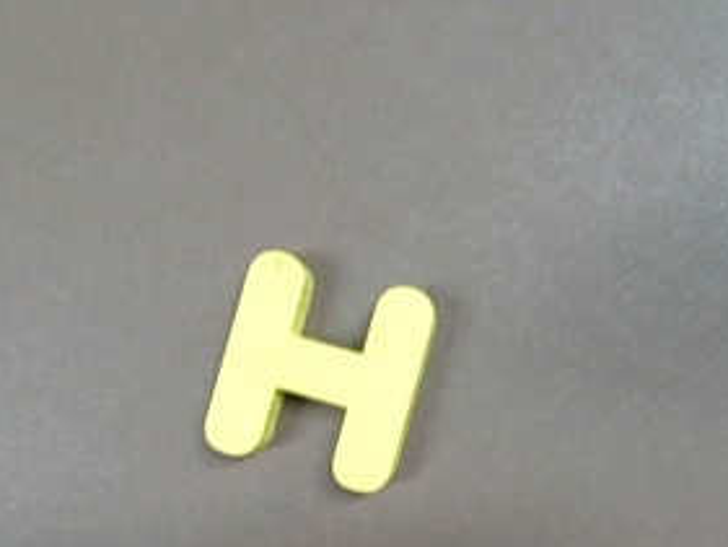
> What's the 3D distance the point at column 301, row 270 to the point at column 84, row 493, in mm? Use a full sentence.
The straight-line distance between the point at column 301, row 270 and the point at column 84, row 493 is 52 millimetres.
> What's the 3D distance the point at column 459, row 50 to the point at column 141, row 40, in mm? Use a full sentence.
The straight-line distance between the point at column 459, row 50 and the point at column 141, row 40 is 53 millimetres.
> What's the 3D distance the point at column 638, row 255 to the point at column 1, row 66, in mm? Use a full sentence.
The straight-line distance between the point at column 638, row 255 and the point at column 1, row 66 is 110 millimetres.
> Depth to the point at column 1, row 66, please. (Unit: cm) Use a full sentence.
The point at column 1, row 66 has a depth from the camera of 17 centimetres.
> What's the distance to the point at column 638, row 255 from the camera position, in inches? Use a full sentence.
The point at column 638, row 255 sits 6 inches from the camera.
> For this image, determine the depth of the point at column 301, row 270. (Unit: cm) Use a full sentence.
Looking through the camera, the point at column 301, row 270 is about 16 centimetres away.
